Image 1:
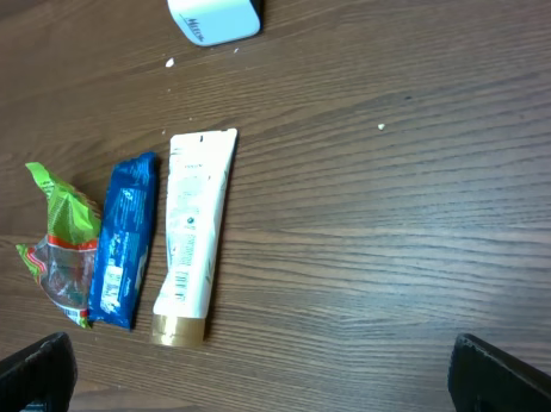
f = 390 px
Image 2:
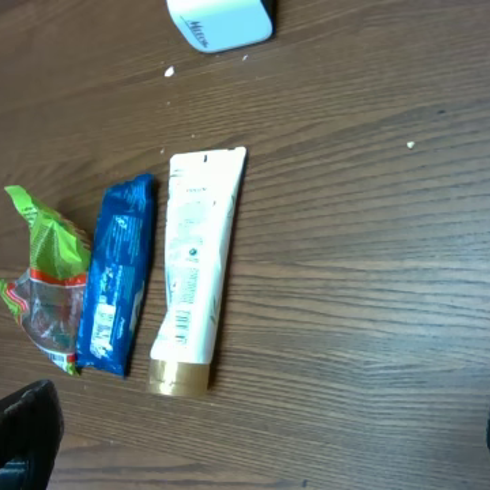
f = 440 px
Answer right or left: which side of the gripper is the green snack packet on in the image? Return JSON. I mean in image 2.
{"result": "left"}

